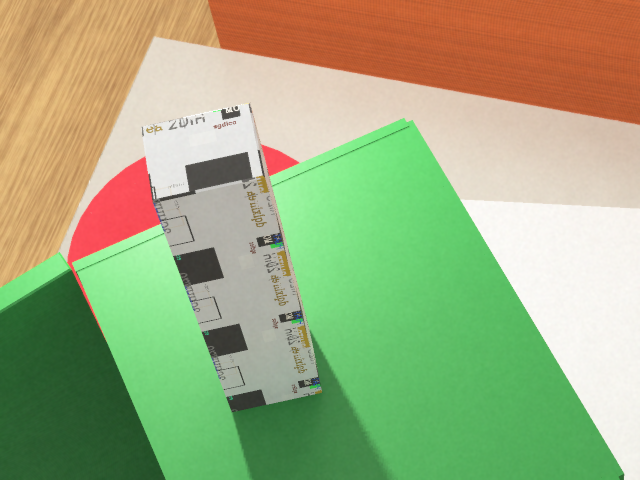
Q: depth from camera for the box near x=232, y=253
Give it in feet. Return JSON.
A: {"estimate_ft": 2.4}
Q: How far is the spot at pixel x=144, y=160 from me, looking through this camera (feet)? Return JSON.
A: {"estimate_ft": 4.3}
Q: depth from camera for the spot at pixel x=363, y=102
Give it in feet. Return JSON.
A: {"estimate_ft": 4.4}
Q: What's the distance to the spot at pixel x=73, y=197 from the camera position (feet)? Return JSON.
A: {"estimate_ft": 7.0}
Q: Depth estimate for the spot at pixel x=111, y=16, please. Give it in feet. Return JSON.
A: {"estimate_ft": 7.5}
